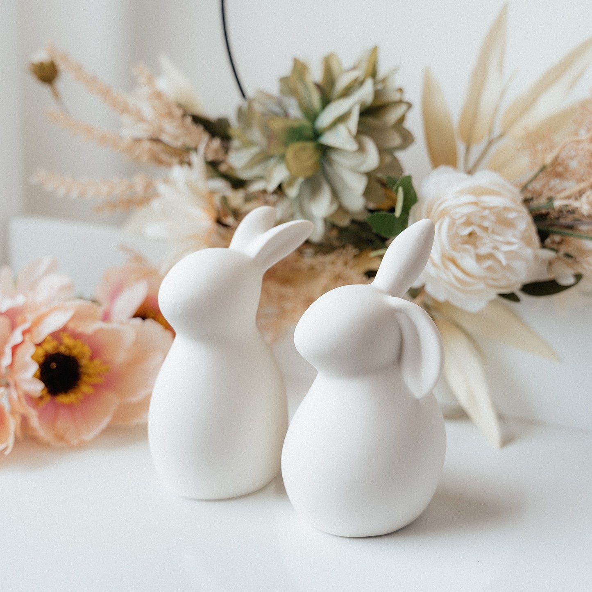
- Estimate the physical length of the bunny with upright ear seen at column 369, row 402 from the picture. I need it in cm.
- 12.0 cm
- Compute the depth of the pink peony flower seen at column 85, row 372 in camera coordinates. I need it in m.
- 0.493 m
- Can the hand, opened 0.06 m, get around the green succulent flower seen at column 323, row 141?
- No
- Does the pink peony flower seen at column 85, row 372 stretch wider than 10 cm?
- No
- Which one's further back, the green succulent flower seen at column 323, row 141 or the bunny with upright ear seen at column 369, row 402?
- The green succulent flower
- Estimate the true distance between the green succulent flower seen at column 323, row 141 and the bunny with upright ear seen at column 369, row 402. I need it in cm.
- 16.7 cm
